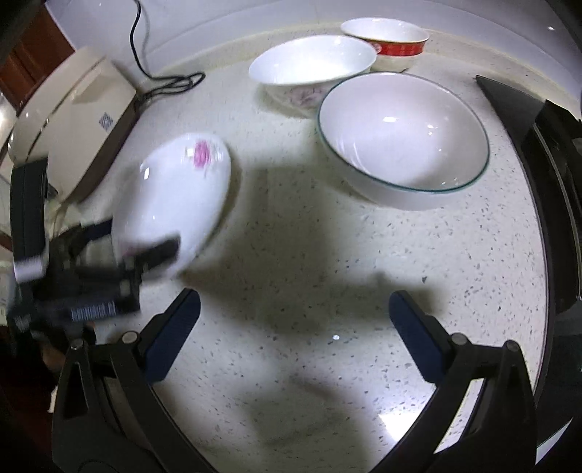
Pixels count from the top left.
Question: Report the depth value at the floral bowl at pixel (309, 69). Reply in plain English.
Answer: The distance between the camera and the floral bowl at pixel (309, 69) comes out to 19.3 cm.

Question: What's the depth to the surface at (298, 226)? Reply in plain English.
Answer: In this image, the depth of the surface at (298, 226) is roughly 14.8 cm.

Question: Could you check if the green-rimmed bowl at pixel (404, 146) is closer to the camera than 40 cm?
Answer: Yes

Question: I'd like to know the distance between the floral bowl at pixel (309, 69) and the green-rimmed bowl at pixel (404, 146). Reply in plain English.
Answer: The actual distance between the floral bowl at pixel (309, 69) and the green-rimmed bowl at pixel (404, 146) is close to 13.2 cm.

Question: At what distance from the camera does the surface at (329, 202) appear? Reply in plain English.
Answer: As far as I can tell, the surface at (329, 202) is 15.0 cm from the camera.

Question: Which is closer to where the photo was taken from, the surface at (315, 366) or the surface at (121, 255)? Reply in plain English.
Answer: In the comparison between the surface at (315, 366) and the surface at (121, 255), the closer to the camera is the surface at (315, 366).

